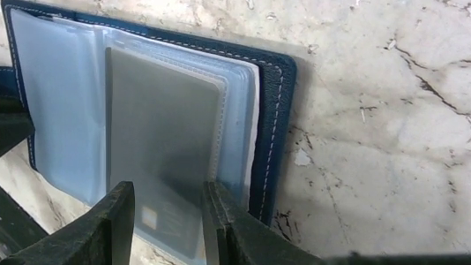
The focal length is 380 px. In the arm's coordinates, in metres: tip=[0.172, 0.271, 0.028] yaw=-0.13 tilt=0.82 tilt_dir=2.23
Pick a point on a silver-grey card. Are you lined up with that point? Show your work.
Silver-grey card: at (164, 100)
Going straight down, the gripper lands at: (185, 180)
Gap right in the picture ≈ -0.009 m
Gap up in the picture ≈ 0.032 m
Picture right, in the arm's axes = (cos(yaw), sin(yaw)) = (cos(-0.13), sin(-0.13)) = (0.992, -0.130)
Picture up, in the arm's axes = (-sin(yaw), cos(yaw)) = (0.130, 0.992)
Move = gap right × picture right + gap up × picture up = -0.009 × (0.992, -0.130) + 0.032 × (0.130, 0.992) = (-0.005, 0.033) m
Goal = tip + move = (0.172, 0.271) + (-0.005, 0.033) = (0.167, 0.304) m
Distance to move = √((-0.005)² + 0.033²) = 0.033 m
Lined up (within 0.02 m)? 0.033 ≥ 0.02, so no
